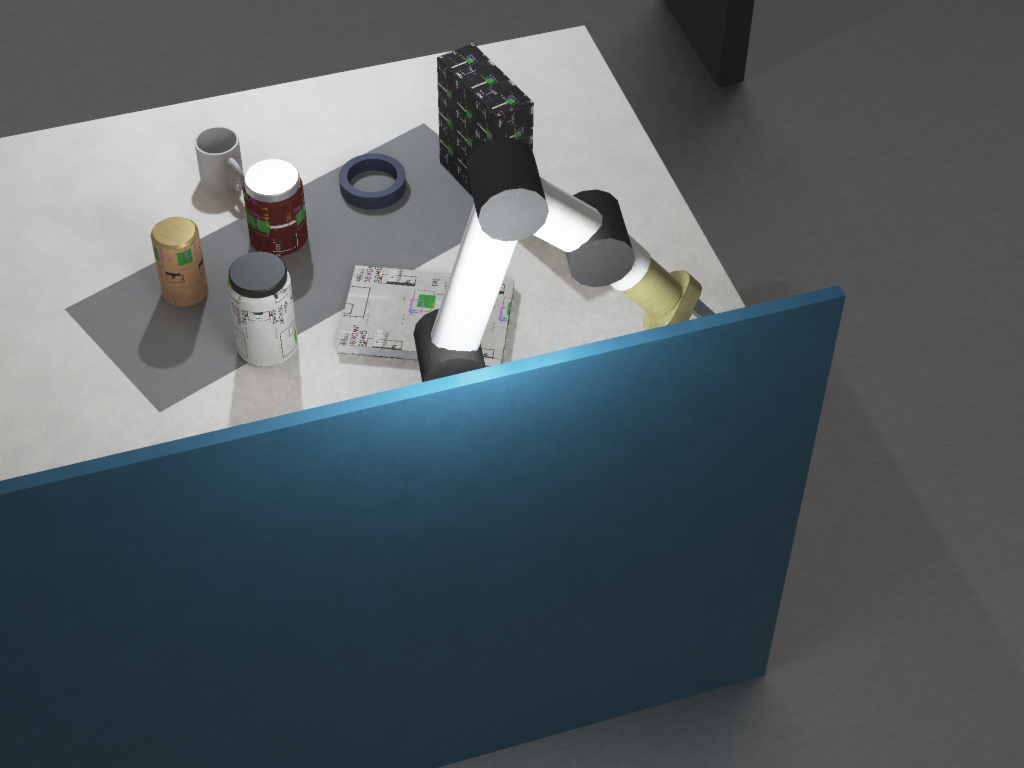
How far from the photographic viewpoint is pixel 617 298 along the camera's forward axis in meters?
2.540

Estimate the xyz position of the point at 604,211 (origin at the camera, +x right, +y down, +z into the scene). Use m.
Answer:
(0.112, -0.209, 2.135)

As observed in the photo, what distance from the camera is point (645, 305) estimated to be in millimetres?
2206

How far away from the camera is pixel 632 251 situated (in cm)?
212.5

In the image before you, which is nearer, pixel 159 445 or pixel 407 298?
pixel 159 445

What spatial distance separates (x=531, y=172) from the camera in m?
1.999

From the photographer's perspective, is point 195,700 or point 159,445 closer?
point 159,445

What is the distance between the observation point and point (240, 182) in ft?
8.632

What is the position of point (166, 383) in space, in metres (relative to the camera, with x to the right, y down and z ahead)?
(-0.475, -0.001, 2.424)

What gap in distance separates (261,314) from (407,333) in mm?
217

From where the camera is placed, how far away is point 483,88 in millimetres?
2532

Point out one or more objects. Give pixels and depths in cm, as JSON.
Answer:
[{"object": "jar", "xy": [262, 309], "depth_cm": 235.5}, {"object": "box", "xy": [477, 108], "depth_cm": 253.3}]

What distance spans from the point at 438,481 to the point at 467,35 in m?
1.979

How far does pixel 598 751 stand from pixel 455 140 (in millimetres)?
976

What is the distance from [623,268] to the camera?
2.144 metres

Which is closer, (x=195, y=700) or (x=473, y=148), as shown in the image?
(x=195, y=700)

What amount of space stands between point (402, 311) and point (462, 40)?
63.92 inches

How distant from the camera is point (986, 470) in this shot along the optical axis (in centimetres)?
315.6
